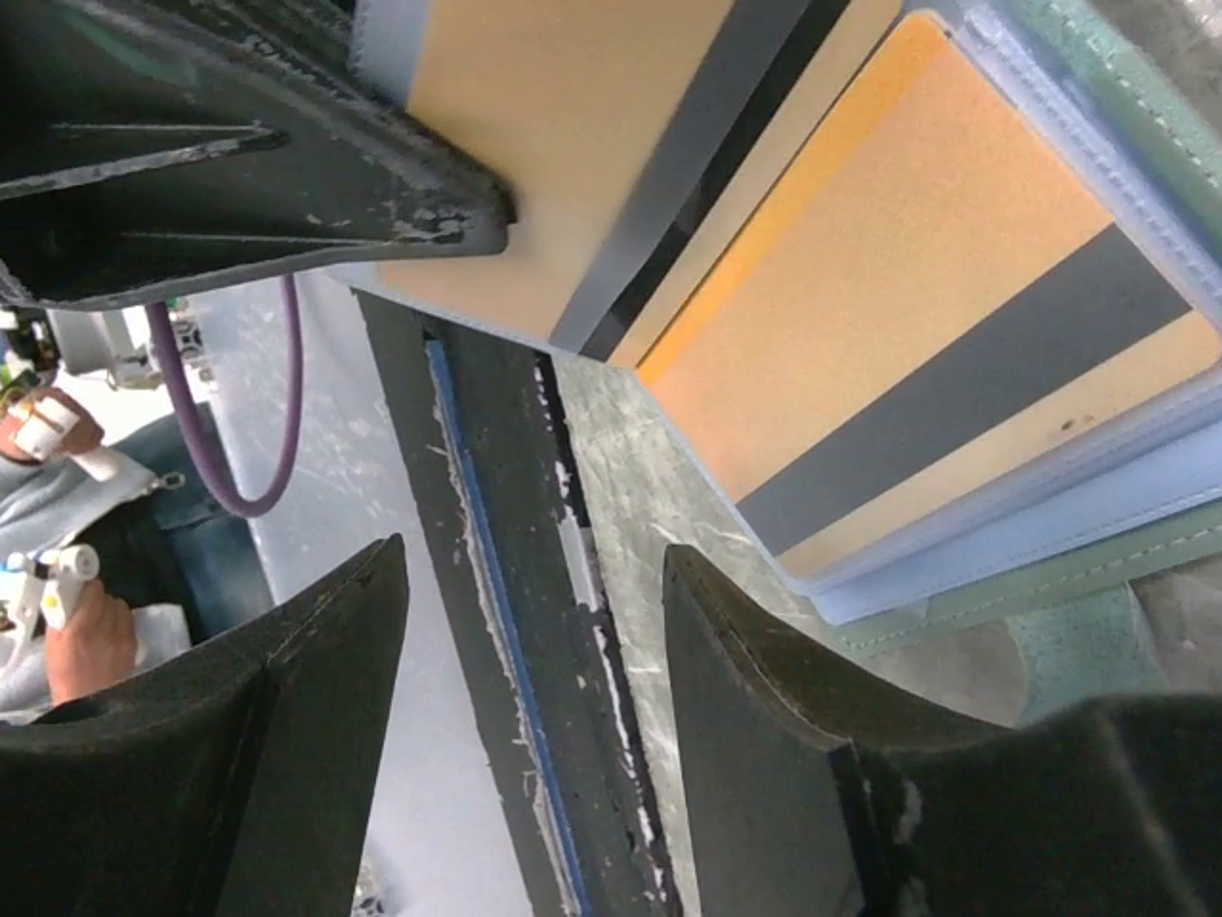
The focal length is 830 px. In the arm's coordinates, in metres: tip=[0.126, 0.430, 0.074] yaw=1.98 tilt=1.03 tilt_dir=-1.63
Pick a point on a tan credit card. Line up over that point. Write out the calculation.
Tan credit card: pixel (932, 319)
Spot straight below the gripper: (709, 492)
Error right in the picture ≈ 0.040 m
Error up in the picture ≈ 0.047 m
Picture right, in the arm's axes = (cos(yaw), sin(yaw)) = (cos(1.98), sin(1.98)) = (-0.398, 0.917)
Picture up, in the arm's axes = (-sin(yaw), cos(yaw)) = (-0.917, -0.398)
Move = error right × picture right + error up × picture up = 0.040 × (-0.398, 0.917) + 0.047 × (-0.917, -0.398) = (-0.059, 0.018) m
Goal = tip + move = (0.126, 0.430) + (-0.059, 0.018) = (0.067, 0.448) m
Distance to move = √((-0.059)² + 0.018²) = 0.062 m
Lined up to begin with (within 0.02 m)? 0.062 ≥ 0.02, so no
